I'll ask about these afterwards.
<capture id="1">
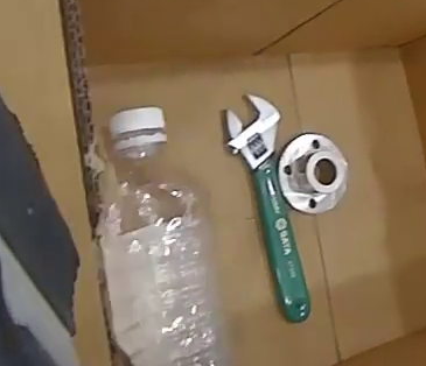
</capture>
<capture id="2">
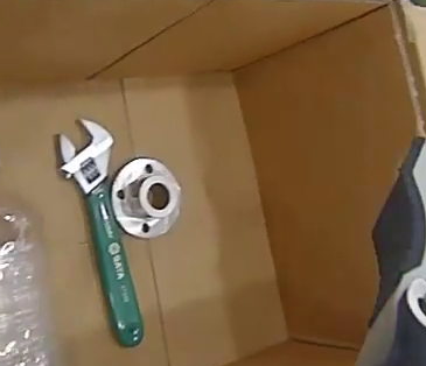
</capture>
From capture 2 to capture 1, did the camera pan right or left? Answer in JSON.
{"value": "left"}
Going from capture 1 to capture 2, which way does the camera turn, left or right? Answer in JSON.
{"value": "right"}
